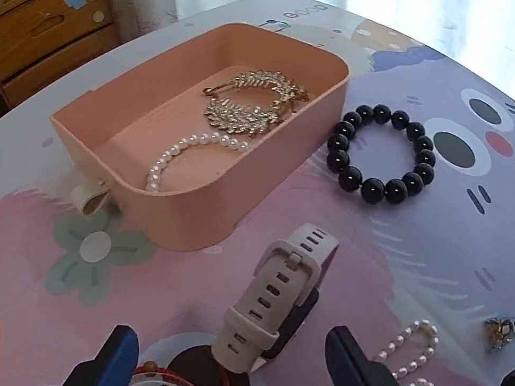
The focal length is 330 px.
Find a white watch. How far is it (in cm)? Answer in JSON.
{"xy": [293, 266], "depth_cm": 10.8}
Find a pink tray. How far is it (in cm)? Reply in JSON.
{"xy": [113, 132], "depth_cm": 22.9}
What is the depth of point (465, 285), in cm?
15.6
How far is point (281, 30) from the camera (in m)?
0.322
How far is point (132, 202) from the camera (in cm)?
15.5
